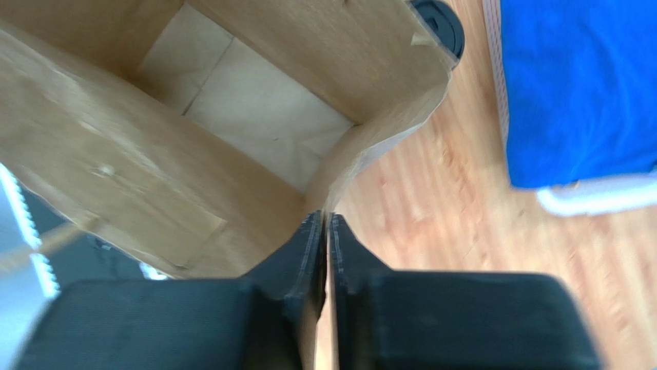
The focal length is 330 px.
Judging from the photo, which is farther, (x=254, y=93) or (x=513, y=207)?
(x=513, y=207)

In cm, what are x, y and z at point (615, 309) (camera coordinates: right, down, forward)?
(44.1, 19.0, 49.7)

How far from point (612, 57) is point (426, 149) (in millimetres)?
212

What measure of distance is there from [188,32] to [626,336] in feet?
2.437

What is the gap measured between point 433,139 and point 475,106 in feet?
0.257

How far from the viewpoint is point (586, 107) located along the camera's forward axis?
1.129 ft

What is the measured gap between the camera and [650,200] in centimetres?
38.2

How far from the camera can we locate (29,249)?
1.257ft

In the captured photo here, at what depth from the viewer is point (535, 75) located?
34.3 cm

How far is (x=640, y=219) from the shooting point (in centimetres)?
50.0

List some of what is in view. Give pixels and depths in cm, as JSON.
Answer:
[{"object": "takeout coffee", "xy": [438, 19], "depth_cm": 34.3}]

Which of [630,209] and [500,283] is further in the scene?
[630,209]

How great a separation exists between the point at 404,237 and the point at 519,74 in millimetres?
236

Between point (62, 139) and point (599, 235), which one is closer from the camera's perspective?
point (62, 139)

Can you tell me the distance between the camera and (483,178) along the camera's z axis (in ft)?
1.525

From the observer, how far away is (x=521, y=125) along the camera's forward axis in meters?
0.350

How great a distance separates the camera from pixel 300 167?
398 mm

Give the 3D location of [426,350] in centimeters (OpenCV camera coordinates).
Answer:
(0.9, 1.5, 3.0)
